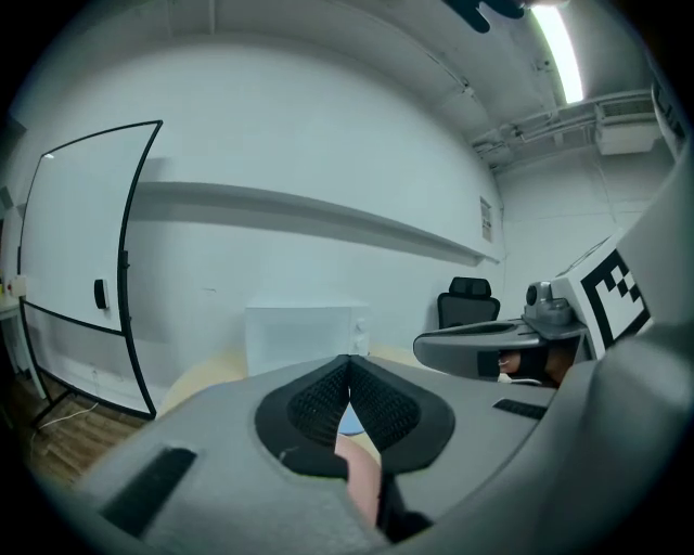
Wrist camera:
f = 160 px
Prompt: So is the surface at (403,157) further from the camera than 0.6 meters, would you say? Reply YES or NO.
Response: YES

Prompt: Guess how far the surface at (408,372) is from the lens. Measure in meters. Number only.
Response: 0.080

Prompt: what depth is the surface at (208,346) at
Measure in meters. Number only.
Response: 0.685

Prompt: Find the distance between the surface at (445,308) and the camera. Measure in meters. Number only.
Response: 1.257

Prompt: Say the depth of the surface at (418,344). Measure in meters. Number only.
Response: 0.127

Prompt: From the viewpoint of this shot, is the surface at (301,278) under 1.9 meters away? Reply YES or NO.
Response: YES

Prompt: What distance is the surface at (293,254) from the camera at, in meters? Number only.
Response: 0.879

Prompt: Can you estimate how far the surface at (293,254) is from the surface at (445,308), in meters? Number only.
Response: 1.259

